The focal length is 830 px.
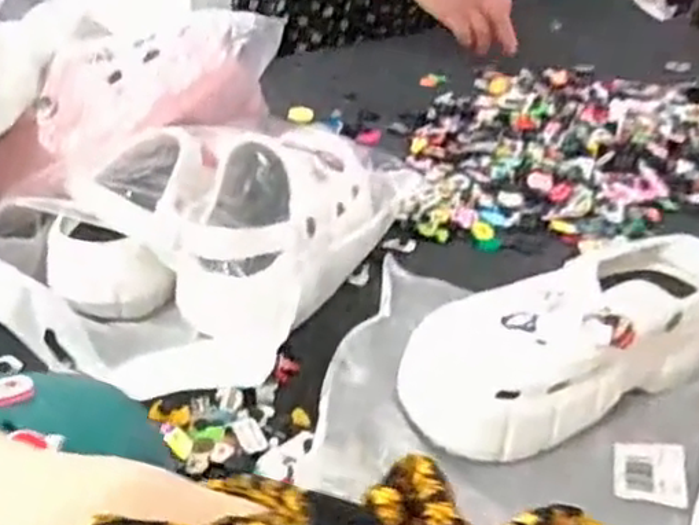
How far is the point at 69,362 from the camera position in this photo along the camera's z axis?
57.3 centimetres

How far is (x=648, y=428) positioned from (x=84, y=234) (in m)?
0.46

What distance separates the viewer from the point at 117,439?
33.5 centimetres

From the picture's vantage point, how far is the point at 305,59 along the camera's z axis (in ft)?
4.39

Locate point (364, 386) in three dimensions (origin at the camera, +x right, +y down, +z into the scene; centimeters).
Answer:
(0.7, 8.8, 59.3)

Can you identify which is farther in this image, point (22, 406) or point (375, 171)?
point (375, 171)

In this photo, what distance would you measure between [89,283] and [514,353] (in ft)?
1.05

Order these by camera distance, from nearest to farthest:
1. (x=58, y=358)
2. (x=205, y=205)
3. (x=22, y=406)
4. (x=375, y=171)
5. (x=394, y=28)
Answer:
1. (x=22, y=406)
2. (x=58, y=358)
3. (x=205, y=205)
4. (x=375, y=171)
5. (x=394, y=28)

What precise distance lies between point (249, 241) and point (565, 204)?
16.08 inches

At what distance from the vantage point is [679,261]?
0.68 meters

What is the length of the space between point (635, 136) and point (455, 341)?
520mm

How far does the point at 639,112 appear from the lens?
3.446 ft

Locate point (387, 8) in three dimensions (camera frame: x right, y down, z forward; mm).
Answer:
(48, -382, 1308)

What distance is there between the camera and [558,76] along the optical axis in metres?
1.29

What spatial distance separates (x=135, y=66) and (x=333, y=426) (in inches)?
14.76

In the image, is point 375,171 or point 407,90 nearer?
point 375,171

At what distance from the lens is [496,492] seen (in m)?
0.55

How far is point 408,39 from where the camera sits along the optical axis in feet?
4.35

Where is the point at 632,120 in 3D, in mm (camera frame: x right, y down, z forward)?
(308, -158, 1026)

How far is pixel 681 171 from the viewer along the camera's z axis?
3.261 feet

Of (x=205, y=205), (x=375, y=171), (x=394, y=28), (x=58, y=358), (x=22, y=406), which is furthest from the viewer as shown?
(x=394, y=28)

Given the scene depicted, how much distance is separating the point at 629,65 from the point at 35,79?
1294mm
